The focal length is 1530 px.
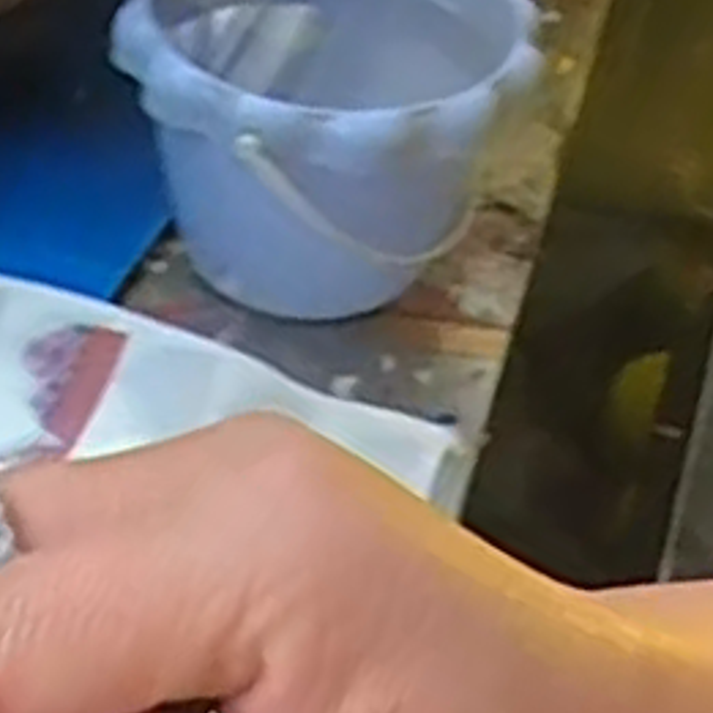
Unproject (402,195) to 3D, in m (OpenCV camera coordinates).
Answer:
(0.016, -0.058, 0.574)

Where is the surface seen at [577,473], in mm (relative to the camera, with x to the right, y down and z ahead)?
(178, 96, 1250)

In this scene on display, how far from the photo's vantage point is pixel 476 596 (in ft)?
0.643

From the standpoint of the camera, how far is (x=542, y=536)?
50.96 inches

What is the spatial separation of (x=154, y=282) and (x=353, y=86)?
0.127 m

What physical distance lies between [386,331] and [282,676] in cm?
47.3

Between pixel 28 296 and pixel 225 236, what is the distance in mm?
82

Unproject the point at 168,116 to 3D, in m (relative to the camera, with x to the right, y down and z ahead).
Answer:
(-0.070, -0.087, 0.570)

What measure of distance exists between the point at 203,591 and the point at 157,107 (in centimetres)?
41.5

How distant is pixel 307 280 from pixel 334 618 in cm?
43.4

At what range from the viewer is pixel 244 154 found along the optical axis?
549mm

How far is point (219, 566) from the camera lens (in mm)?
179

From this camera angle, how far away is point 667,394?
1.217 m

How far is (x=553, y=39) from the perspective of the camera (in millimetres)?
847

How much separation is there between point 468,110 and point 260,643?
0.408m

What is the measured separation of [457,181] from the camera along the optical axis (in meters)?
0.594

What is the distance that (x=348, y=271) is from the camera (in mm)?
596

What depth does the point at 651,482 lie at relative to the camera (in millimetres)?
1244
